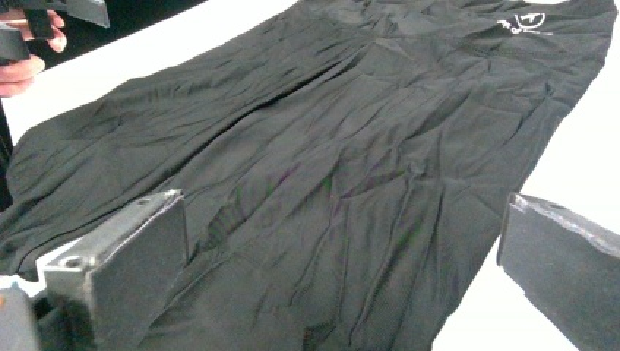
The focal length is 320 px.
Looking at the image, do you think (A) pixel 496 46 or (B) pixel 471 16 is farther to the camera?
(B) pixel 471 16

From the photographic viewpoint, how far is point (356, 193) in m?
0.186

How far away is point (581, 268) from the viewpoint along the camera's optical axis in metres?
0.065

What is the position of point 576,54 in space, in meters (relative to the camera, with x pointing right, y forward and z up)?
(0.194, 0.229, 0.087)

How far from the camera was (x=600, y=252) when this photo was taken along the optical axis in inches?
2.39

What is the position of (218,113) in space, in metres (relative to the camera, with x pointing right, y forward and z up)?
(-0.081, 0.284, 0.055)

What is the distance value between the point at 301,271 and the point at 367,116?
126mm

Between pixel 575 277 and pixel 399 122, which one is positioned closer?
pixel 575 277

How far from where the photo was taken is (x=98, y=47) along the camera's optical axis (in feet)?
1.609

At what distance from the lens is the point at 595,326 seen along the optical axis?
0.062m

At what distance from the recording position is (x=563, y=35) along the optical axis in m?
0.248

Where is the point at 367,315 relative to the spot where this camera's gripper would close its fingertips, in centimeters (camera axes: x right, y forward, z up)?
(1.7, 2.7, -5.5)

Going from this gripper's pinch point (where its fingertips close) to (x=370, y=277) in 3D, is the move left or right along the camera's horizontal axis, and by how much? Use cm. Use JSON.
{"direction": "right", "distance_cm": 2.0}

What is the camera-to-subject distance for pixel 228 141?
0.240m

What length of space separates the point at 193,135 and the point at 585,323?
0.852 ft

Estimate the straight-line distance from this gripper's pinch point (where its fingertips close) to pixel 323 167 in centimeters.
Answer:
9.2

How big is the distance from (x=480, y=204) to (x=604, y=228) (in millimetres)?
103

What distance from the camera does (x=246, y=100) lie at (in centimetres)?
28.9

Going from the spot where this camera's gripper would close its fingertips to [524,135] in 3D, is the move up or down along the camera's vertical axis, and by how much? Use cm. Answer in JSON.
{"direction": "up", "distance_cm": 3.1}

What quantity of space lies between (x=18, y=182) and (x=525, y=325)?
1.245 ft

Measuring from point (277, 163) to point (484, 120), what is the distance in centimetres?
13.9

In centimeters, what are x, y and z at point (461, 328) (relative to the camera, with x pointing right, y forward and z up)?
(6.1, 12.8, -6.2)

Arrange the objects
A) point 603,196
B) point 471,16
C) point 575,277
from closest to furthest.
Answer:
point 575,277, point 603,196, point 471,16

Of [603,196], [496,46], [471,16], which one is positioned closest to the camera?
[603,196]

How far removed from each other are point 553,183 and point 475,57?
0.131 m

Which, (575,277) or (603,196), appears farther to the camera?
(603,196)

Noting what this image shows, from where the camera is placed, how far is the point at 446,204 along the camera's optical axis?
170mm
